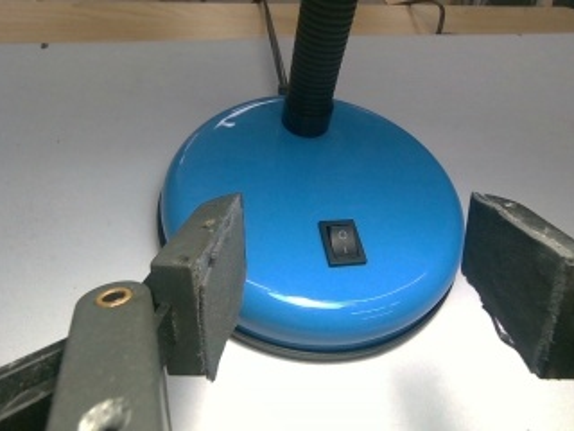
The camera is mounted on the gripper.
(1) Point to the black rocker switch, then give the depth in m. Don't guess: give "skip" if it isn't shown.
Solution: 341,243, 0.150 meters
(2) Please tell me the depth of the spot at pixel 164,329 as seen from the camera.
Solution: 0.068 meters
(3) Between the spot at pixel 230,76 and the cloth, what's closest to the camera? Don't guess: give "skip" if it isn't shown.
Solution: skip
